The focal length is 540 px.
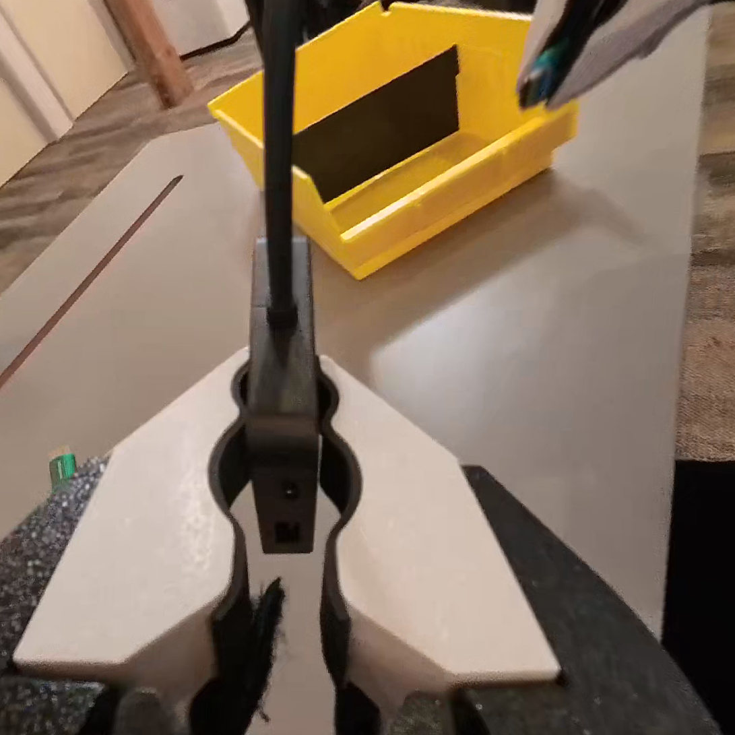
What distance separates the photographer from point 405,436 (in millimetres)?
104

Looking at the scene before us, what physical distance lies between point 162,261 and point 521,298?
1.303ft

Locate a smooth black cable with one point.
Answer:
(281,80)

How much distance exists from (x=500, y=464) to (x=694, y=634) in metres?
0.158

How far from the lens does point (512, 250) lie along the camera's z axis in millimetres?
433

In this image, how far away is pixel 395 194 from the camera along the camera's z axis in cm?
53.4

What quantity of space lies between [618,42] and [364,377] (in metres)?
0.218

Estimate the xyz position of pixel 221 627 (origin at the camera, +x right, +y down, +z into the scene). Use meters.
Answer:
(-0.019, 0.034, 0.066)

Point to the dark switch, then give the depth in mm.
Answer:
(281, 436), 95 mm

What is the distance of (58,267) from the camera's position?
67.9 cm

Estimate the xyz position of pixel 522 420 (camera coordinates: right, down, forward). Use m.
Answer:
(0.086, 0.032, 0.326)

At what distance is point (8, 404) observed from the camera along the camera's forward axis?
1.615 ft

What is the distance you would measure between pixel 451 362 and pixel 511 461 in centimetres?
8.7

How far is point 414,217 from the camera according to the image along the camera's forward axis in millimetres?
438

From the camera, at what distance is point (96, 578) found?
0.218 ft

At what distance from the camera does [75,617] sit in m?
0.061
